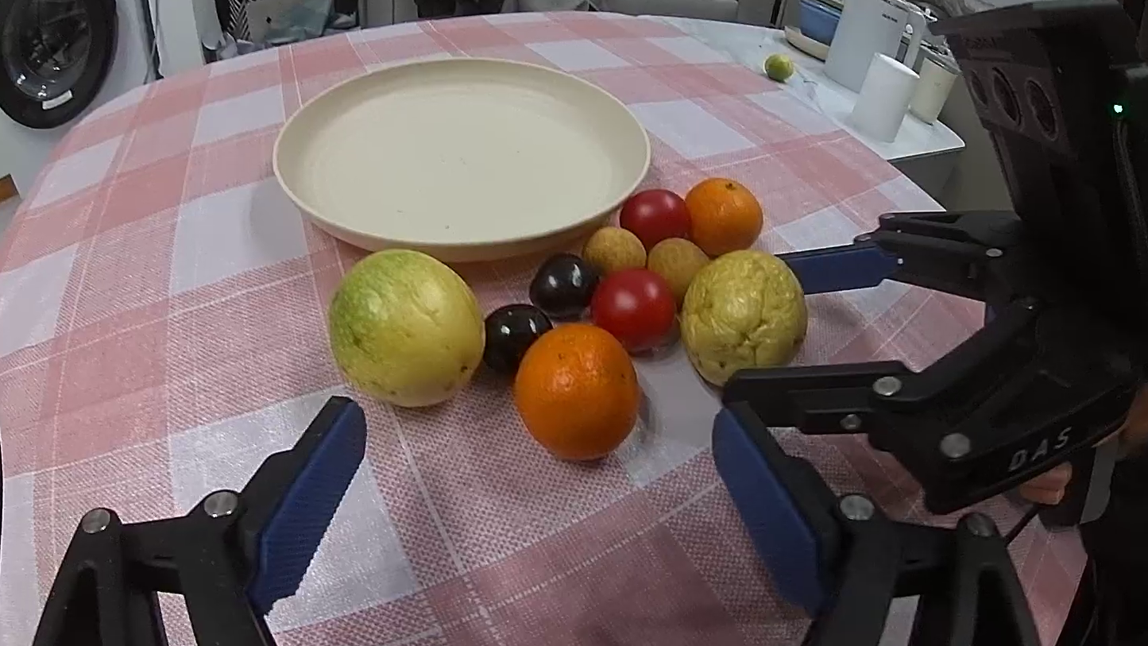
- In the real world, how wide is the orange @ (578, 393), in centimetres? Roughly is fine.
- 3 cm
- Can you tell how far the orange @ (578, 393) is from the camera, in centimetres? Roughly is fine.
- 13 cm
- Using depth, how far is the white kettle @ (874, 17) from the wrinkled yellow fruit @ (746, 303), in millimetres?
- 926 mm
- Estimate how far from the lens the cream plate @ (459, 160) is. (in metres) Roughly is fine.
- 0.26 m
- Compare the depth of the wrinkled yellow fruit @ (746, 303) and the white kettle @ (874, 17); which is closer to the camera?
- the wrinkled yellow fruit
